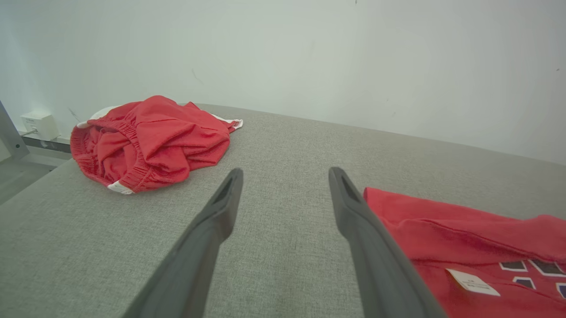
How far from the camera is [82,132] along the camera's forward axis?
0.932ft

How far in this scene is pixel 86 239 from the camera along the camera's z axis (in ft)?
0.610

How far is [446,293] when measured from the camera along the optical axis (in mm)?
167

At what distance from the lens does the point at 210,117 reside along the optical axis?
1.100ft

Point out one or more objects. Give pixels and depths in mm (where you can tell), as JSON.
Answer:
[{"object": "shorts", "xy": [150, 141], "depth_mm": 231}, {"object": "white wall socket", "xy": [39, 125]}]

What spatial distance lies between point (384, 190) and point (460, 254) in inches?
3.93

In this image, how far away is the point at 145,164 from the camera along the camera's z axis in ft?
0.725

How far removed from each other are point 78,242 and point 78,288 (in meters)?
0.044

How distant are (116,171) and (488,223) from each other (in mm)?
397

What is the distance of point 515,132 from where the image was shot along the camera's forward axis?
595 mm

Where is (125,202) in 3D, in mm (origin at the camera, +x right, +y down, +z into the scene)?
(-165, 37, 218)

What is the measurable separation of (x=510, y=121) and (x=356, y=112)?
17.54 inches

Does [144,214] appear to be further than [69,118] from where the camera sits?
No

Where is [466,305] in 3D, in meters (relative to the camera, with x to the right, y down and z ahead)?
(0.145, 0.110, 0.159)

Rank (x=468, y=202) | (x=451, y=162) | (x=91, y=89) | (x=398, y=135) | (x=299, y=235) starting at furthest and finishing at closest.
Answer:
1. (x=91, y=89)
2. (x=398, y=135)
3. (x=451, y=162)
4. (x=468, y=202)
5. (x=299, y=235)

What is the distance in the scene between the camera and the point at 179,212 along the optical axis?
0.215 meters

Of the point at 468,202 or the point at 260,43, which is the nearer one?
the point at 468,202

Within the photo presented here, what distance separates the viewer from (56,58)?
0.590m
